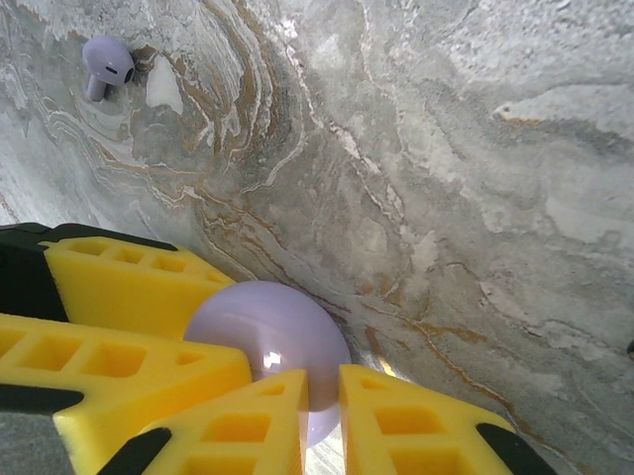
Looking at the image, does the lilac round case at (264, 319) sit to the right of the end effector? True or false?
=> false
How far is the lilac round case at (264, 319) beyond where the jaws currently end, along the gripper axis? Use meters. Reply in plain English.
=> The remaining forward travel before the fingers are even with the lilac round case at (264, 319) is 0.009m.
